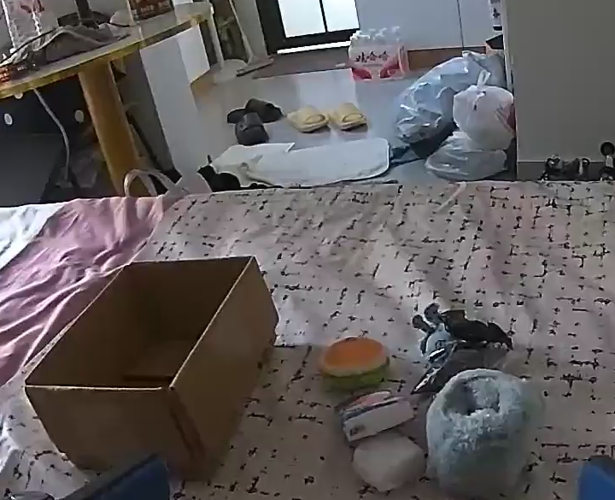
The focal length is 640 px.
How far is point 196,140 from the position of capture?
7.316 feet

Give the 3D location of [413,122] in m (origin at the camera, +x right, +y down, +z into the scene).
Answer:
(0.322, -0.395, 1.924)

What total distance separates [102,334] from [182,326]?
3.65 inches

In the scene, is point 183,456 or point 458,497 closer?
point 458,497

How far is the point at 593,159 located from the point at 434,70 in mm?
580

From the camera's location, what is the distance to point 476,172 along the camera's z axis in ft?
5.79

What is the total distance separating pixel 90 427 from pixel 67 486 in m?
0.07

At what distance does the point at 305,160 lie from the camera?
2135 millimetres

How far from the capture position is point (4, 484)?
1.672 ft

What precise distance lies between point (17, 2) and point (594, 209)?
113.4cm

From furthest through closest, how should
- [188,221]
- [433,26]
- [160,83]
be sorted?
[433,26] → [160,83] → [188,221]

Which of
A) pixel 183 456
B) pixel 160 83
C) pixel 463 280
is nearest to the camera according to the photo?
pixel 183 456

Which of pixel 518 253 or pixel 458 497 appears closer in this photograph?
pixel 458 497

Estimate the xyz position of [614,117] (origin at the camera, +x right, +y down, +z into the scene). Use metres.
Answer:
(0.813, -0.371, 1.549)

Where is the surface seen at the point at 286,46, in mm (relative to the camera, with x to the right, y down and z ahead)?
(-135, -1168, 3541)

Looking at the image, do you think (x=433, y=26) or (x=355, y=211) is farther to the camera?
(x=433, y=26)

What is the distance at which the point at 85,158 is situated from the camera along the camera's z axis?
1660mm

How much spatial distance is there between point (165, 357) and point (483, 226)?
0.39 metres

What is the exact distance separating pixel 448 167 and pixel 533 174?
263mm

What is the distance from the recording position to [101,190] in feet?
6.01

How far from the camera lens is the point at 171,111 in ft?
6.82

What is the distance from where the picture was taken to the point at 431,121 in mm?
1887

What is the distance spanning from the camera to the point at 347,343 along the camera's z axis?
0.55 m
